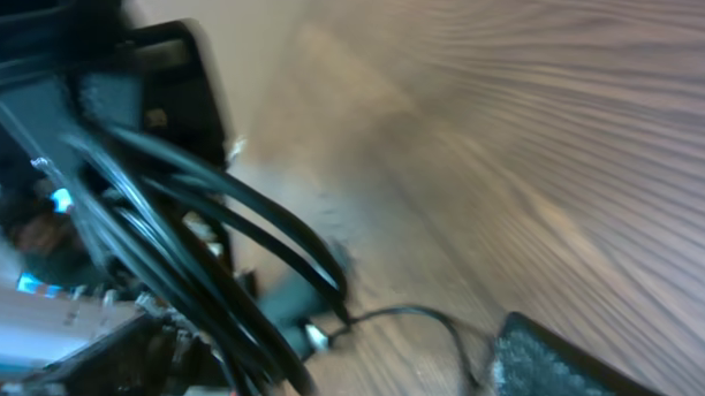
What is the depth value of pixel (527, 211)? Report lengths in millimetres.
about 262 millimetres
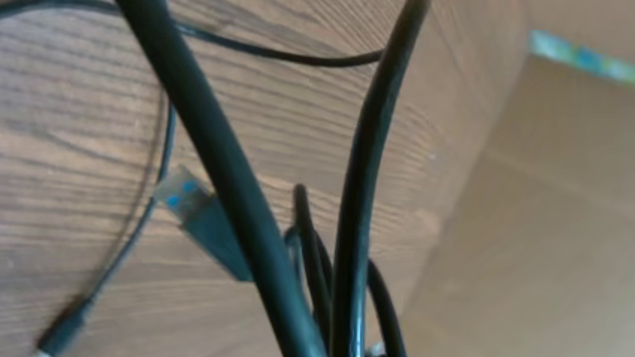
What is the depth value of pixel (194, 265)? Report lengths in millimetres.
about 353 millimetres
